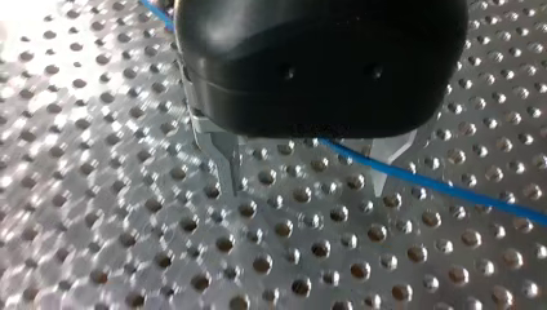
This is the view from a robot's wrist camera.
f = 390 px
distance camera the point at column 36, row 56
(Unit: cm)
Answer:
23.1
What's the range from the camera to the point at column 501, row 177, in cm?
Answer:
20.3
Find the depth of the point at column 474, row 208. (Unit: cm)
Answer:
19.5
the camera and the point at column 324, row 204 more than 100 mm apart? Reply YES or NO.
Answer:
YES
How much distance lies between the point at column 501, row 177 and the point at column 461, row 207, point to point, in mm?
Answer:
29
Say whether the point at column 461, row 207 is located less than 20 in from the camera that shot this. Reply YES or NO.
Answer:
YES
